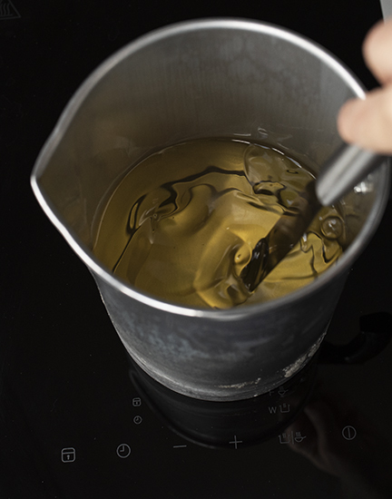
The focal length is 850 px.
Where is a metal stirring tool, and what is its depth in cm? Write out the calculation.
Pixel: (308, 210)
Opposite edges: (242, 278), (362, 150)
Span in pixels = √((362 − 242)² + (278 − 150)²) = 175 px
Real span ≈ 7.5 cm
Distance from the camera = focal length × real span ÷ span in pixels = 850 × 7.5 ÷ 175 = 36.4 cm
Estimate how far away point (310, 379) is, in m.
0.40
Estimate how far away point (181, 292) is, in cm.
39.2
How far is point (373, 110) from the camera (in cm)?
27.2
